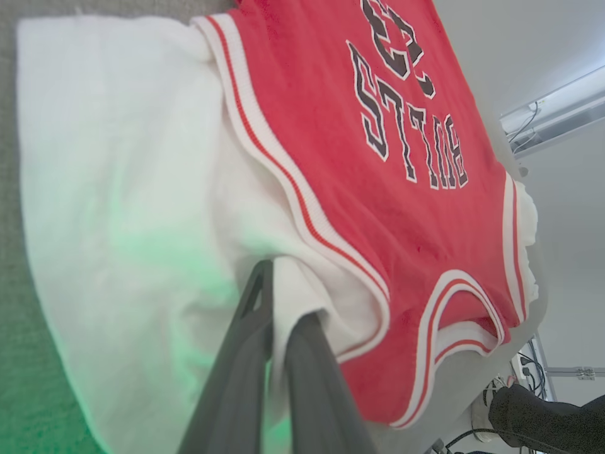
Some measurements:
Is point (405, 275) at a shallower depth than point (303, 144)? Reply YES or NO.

NO

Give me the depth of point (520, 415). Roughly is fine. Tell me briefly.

28 inches, roughly.

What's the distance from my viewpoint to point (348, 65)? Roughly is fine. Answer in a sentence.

That's 8 inches.

